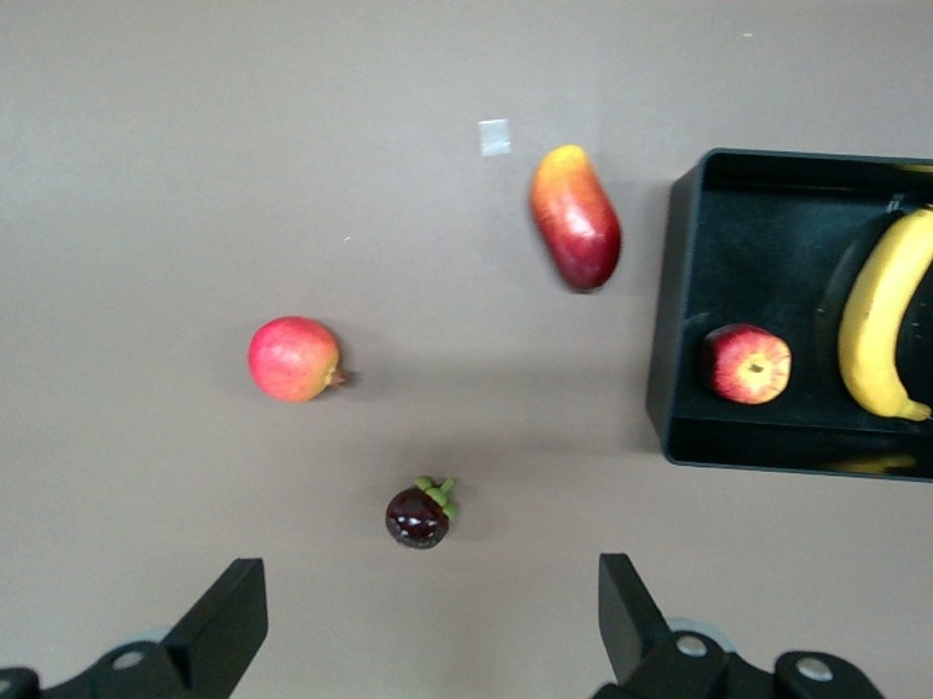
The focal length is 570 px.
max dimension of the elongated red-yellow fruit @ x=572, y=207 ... 12cm
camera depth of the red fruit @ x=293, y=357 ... 48cm
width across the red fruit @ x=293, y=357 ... 8cm
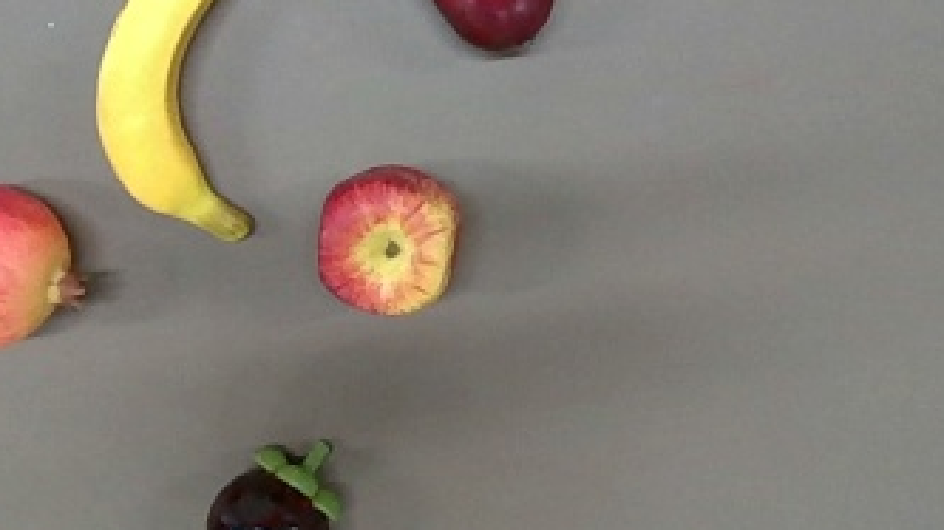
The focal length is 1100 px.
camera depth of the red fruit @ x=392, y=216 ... 50cm
